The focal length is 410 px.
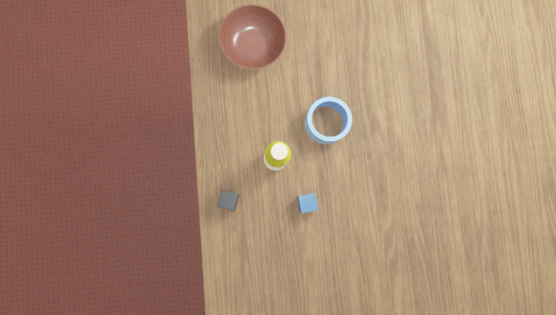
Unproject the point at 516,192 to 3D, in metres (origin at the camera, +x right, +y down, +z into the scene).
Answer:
(0.532, 0.078, 0.916)

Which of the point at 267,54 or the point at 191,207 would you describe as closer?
the point at 267,54

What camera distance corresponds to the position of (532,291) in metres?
0.894

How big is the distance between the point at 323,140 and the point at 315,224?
0.600 feet

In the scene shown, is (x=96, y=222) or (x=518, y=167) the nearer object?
(x=518, y=167)

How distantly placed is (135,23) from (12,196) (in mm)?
862

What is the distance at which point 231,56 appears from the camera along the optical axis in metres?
0.887

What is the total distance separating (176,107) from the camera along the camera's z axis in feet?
5.635

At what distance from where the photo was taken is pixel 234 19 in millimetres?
892

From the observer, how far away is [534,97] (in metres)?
0.942

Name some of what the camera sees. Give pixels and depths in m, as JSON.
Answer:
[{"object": "bowl", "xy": [252, 37], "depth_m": 0.914}, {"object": "bottle", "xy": [277, 155], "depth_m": 0.744}, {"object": "cube", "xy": [228, 200], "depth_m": 0.841}]

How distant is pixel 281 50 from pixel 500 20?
0.524m

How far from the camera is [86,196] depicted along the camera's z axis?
165.8 centimetres

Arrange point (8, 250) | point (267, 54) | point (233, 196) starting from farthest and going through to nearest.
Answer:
point (8, 250)
point (267, 54)
point (233, 196)

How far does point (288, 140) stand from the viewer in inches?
35.36

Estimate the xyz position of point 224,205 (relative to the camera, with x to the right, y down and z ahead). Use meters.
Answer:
(-0.109, 0.097, 0.840)

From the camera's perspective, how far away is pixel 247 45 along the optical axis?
911 millimetres

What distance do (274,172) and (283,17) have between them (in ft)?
1.147
